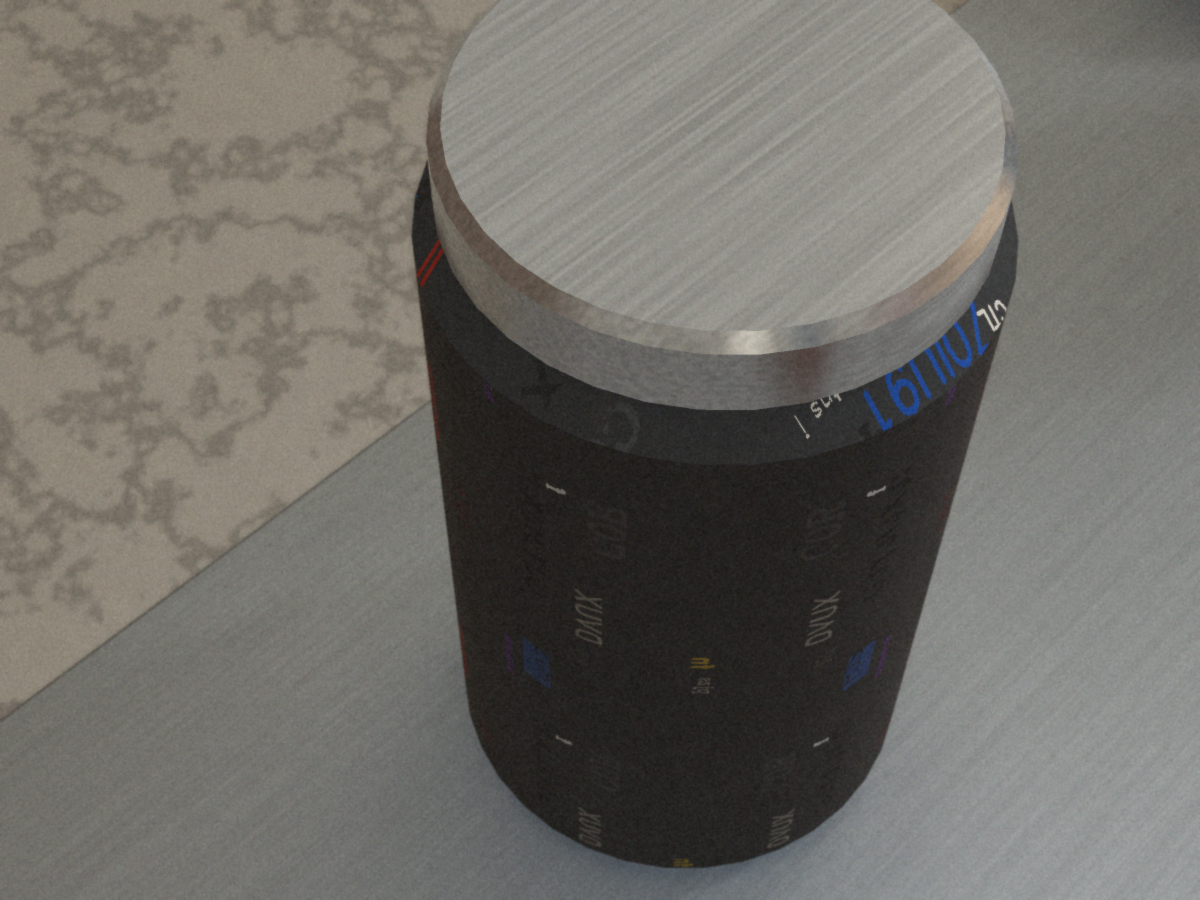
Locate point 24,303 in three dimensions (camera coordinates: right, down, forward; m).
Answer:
(-0.496, -0.126, 1.584)

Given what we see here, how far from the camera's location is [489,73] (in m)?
0.243

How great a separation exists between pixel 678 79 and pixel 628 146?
0.046 feet

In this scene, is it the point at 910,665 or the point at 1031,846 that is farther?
the point at 910,665

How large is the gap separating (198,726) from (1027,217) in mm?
225

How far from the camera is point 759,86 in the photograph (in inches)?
9.52

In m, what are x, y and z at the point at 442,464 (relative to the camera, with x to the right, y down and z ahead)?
(-0.024, 0.002, 0.282)

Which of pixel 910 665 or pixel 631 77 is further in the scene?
pixel 910 665

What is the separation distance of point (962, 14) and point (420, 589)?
0.717 feet

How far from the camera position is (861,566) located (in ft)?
0.859

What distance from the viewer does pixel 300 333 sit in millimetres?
1565

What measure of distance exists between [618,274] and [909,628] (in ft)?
0.350

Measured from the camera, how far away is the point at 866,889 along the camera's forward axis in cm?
33.9

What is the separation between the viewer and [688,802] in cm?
31.2

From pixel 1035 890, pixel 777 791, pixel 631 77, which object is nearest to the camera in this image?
pixel 631 77

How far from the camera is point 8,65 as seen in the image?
1.756 metres

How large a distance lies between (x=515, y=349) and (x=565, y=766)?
103 mm

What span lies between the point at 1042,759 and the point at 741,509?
0.469 feet

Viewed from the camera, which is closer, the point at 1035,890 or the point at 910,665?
the point at 1035,890

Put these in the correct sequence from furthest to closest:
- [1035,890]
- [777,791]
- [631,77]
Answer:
[1035,890] > [777,791] > [631,77]

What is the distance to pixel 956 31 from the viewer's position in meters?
0.248

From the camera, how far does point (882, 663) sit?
11.78 inches

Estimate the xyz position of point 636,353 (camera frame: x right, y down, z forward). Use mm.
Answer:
(4, -12, 221)
